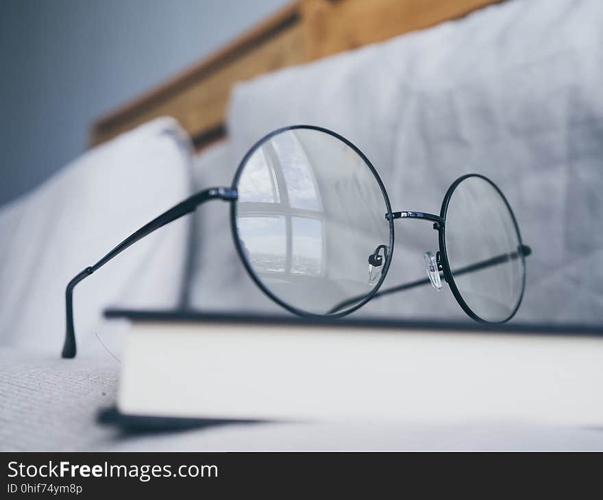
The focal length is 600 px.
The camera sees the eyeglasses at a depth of 223 mm.
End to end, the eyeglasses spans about 156 mm.
